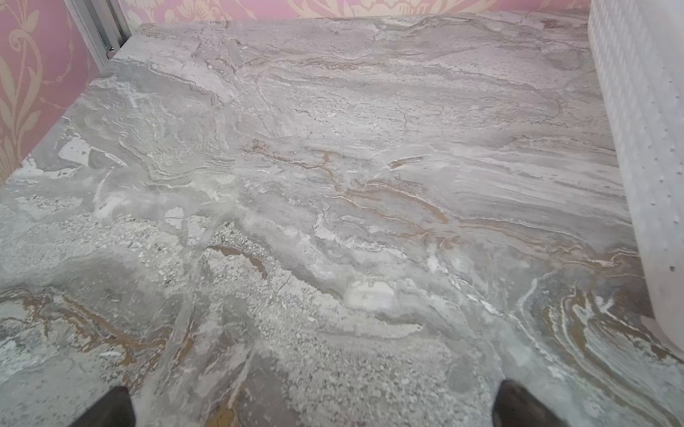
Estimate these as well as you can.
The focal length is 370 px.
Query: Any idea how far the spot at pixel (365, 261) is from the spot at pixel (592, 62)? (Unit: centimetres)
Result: 25.1 centimetres.
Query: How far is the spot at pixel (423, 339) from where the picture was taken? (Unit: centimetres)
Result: 17.0 centimetres.
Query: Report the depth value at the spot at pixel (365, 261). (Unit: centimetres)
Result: 19.4 centimetres.
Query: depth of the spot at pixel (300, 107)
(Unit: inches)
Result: 11.0 inches.
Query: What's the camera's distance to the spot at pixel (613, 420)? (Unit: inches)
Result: 6.0 inches.
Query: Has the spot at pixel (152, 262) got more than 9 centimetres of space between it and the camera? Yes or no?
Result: Yes.
